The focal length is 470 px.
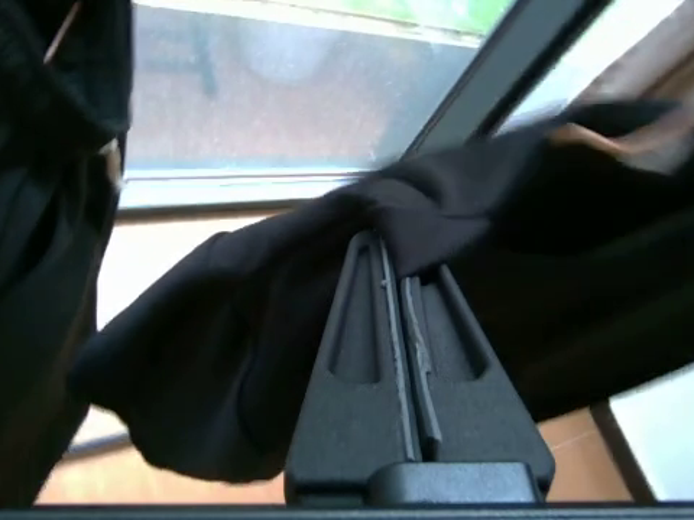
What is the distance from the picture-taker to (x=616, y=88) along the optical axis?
1299 millimetres

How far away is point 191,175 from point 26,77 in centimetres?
127.9

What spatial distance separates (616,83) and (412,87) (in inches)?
22.41

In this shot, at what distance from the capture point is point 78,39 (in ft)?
1.16

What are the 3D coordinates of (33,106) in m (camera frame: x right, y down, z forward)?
(-0.155, -0.077, 0.235)

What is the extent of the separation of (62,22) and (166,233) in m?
1.11

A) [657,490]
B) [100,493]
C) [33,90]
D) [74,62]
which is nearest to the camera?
[33,90]

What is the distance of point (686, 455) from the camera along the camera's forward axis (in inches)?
52.94

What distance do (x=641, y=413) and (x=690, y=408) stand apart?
15.5cm

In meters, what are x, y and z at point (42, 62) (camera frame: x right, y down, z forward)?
(-0.150, -0.097, 0.233)

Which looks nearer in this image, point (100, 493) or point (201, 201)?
point (100, 493)

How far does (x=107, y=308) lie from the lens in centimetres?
121.7

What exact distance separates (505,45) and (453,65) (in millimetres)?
153

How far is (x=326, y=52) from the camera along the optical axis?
1183 millimetres

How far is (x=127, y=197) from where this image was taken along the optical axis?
1361 millimetres

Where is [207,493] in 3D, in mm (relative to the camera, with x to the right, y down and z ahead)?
(-321, 539, 1087)

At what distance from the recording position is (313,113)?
137.7 cm

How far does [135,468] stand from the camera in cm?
107.2

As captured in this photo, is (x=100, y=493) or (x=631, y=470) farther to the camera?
(x=631, y=470)

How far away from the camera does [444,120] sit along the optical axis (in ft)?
5.00

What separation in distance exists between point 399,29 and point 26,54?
1.12 m

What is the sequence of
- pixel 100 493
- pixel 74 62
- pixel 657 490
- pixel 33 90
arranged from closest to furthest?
pixel 33 90
pixel 74 62
pixel 100 493
pixel 657 490

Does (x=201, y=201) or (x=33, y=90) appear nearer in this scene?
(x=33, y=90)
